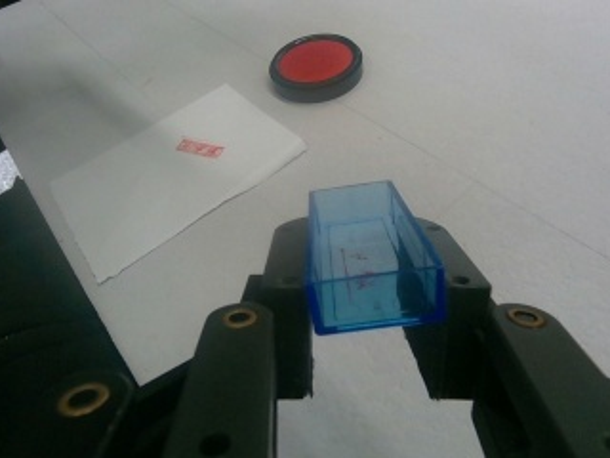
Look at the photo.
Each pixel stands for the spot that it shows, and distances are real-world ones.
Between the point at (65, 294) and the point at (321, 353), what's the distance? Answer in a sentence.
Measured in 3D, the distance from the point at (65, 294) to the point at (321, 353) is 0.155 m.
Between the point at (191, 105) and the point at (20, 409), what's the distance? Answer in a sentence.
Measured in 3D, the distance from the point at (191, 105) to the point at (20, 409) is 0.220 m.
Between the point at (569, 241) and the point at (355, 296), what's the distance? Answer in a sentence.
Measured in 3D, the distance from the point at (569, 241) to the point at (355, 296) is 0.171 m.
